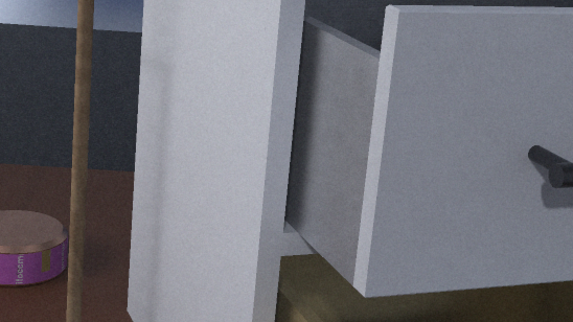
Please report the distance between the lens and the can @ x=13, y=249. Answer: approx. 83.3 cm
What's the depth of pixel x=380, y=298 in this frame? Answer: approx. 76.4 cm
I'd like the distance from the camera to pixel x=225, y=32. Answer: approx. 60.4 cm
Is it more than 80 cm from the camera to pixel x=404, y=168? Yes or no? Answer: no
